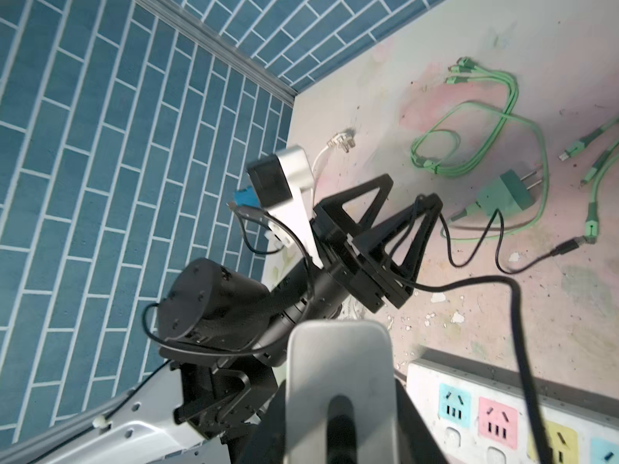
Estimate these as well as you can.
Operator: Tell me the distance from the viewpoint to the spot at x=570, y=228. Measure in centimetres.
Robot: 24 cm.
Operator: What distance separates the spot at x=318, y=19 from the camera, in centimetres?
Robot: 57 cm.
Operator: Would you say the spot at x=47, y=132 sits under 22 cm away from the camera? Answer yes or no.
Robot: No.
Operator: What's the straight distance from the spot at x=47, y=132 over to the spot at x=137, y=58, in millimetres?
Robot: 221 mm.
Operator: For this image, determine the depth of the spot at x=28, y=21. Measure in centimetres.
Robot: 52 cm.
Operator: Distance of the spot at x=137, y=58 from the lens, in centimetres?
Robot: 61 cm.
